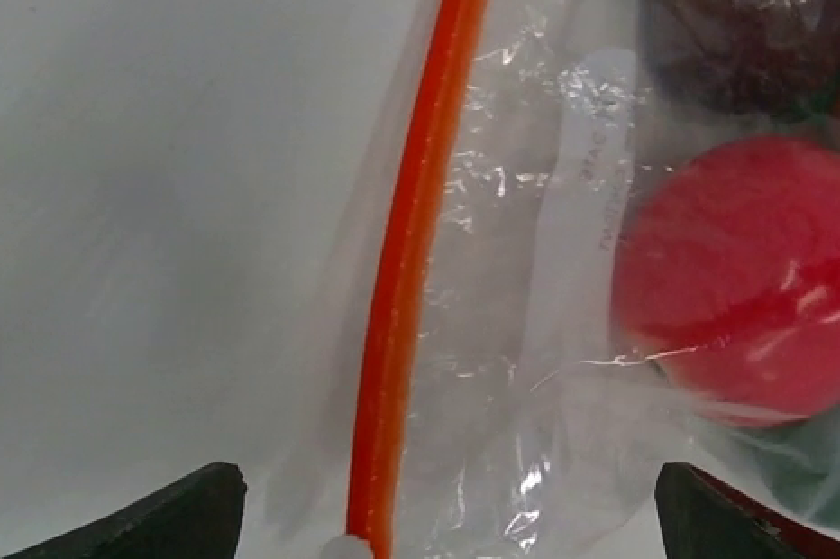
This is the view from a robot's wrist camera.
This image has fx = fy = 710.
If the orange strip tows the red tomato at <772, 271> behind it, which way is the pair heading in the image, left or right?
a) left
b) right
a
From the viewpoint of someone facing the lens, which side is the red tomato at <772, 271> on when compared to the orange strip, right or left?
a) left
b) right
a
